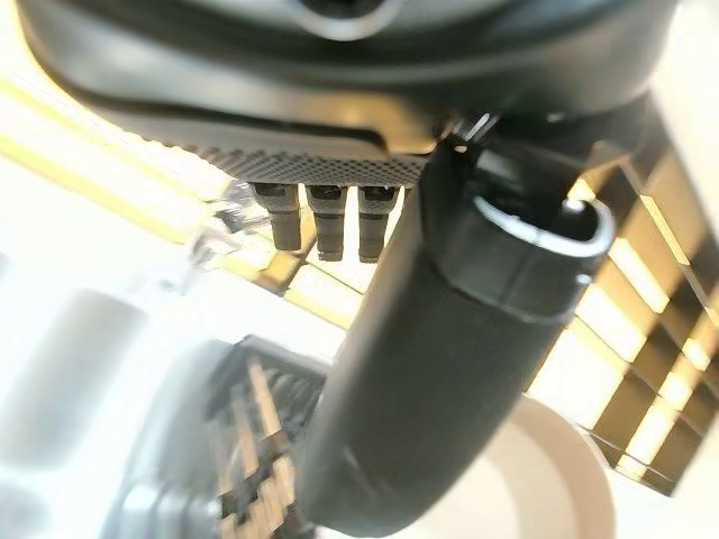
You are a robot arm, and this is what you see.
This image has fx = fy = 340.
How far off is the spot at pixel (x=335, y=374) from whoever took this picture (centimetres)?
7.8 cm.
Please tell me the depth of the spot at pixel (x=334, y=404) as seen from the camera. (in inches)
3.0 in.
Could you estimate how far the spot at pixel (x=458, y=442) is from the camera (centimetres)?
6.8 cm.
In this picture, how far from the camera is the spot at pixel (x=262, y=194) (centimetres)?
11.4 cm.
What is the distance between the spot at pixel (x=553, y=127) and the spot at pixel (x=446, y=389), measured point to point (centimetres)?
4.5 cm.
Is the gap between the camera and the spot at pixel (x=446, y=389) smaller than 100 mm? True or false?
True.
